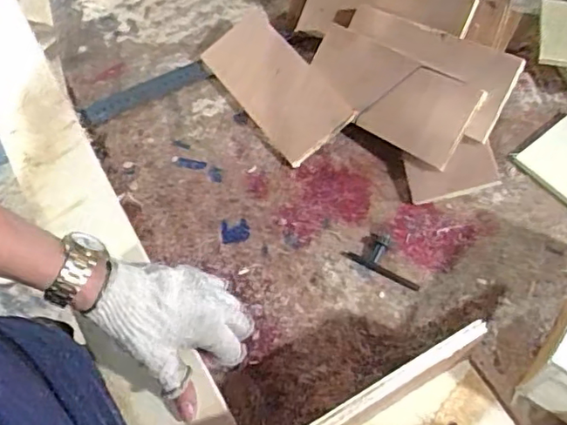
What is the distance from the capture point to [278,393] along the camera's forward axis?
52.3 cm

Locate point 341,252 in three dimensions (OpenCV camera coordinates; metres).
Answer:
(0.057, 0.039, 0.583)

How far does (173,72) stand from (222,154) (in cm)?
13.5

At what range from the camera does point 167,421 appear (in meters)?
0.492

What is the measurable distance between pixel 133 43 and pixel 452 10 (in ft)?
1.255

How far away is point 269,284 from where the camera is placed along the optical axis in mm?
572

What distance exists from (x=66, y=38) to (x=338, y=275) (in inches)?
18.23

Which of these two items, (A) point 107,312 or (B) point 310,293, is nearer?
(A) point 107,312

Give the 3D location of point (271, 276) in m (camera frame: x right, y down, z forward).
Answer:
(-0.011, 0.062, 0.576)

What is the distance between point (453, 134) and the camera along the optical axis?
57.4 centimetres

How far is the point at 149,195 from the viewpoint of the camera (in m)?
0.626

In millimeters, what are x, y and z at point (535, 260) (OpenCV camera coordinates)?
(240, 46, 563)

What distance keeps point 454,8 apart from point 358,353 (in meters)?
0.353

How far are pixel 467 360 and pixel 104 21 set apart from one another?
59.1cm

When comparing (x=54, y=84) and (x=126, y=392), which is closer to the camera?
(x=126, y=392)

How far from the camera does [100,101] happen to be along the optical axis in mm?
690

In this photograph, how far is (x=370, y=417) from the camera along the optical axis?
49.9 centimetres

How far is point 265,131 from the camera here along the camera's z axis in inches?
25.68

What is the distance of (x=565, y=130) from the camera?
0.617m

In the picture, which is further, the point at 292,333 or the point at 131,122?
the point at 131,122

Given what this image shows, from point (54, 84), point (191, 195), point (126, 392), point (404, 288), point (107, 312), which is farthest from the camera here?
point (54, 84)

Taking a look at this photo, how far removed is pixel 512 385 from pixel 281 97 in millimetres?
373

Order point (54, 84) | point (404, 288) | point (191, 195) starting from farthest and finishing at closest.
point (54, 84)
point (191, 195)
point (404, 288)
